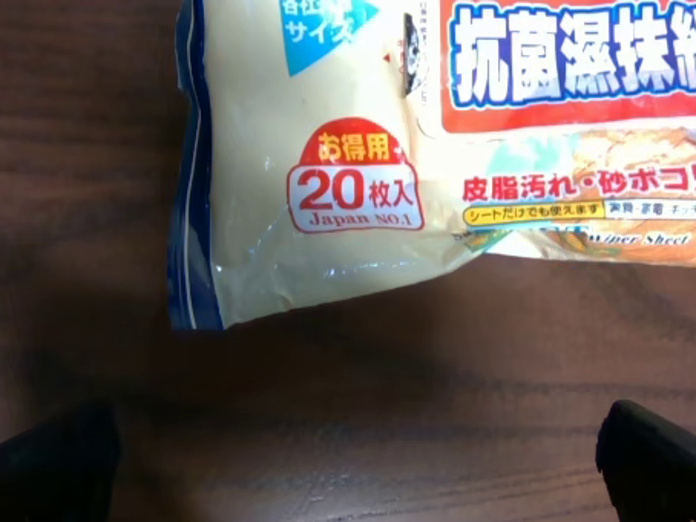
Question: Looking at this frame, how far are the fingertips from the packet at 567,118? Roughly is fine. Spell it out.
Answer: Ten centimetres

